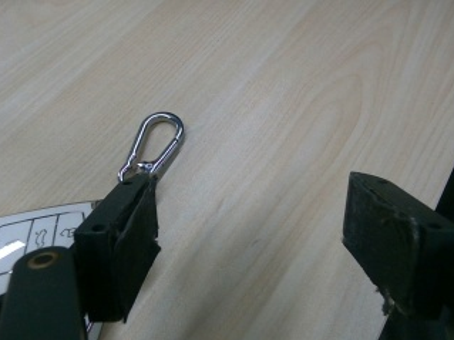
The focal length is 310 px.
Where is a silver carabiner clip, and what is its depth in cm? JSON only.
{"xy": [151, 165], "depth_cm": 14.4}
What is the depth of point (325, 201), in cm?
13.9
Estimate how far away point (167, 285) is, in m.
0.125
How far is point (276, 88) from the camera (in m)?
0.165
